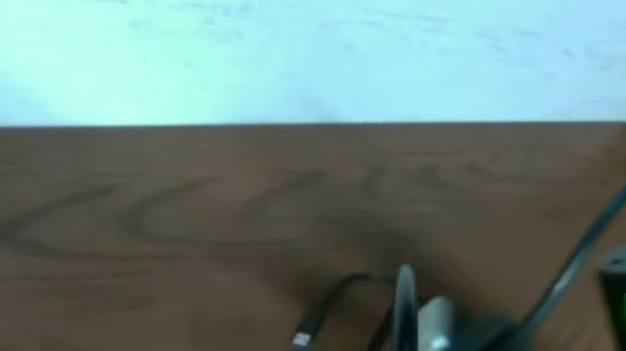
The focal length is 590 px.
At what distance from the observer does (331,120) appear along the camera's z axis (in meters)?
0.672

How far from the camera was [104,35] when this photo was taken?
0.490 meters

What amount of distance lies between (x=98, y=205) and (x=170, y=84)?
0.404 ft

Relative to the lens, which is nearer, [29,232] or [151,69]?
[29,232]

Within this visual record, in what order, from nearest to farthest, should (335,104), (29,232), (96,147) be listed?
1. (29,232)
2. (96,147)
3. (335,104)

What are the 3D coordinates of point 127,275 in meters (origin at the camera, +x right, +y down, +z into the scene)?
(-0.144, 0.080, 0.485)

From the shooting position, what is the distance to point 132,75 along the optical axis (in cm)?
53.1

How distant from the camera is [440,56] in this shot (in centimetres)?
64.4

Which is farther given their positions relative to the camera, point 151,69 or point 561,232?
point 561,232

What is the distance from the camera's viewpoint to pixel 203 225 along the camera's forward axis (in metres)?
0.537

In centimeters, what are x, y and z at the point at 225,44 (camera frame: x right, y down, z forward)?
(-7.3, -11.3, 53.4)

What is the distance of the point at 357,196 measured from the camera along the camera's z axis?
620 mm

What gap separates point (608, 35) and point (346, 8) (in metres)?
0.384

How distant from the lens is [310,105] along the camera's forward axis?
25.18 inches

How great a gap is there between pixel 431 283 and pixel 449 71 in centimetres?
24.6

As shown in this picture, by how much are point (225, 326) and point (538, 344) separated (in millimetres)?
324

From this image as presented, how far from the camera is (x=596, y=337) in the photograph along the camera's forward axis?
0.615 metres

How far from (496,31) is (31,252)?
49.3 centimetres

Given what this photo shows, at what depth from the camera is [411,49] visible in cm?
61.7

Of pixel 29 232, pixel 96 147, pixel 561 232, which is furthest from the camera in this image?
pixel 561 232

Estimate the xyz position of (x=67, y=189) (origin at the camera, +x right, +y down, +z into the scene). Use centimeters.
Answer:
(-19.8, 1.2, 51.6)

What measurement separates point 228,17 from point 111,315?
0.255 meters

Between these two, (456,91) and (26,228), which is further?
(456,91)
